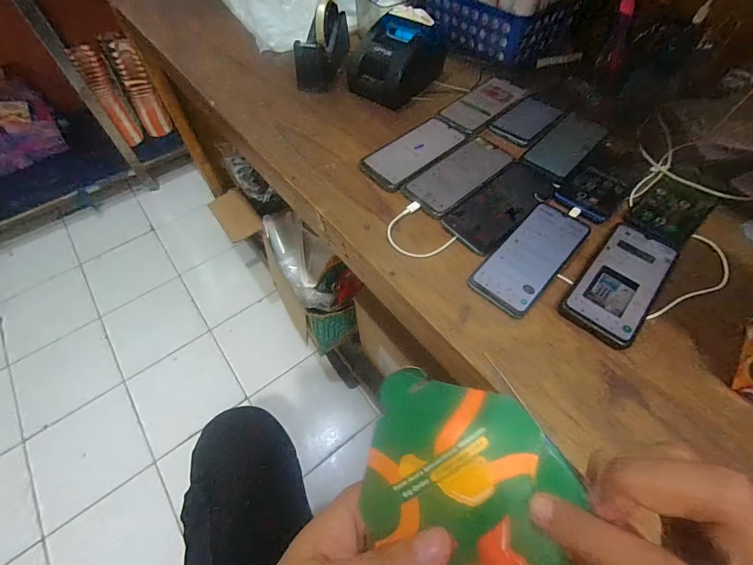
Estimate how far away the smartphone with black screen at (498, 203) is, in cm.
48.7
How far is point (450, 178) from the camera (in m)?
0.519
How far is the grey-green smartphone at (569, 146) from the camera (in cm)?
55.1
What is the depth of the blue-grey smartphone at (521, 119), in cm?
59.0
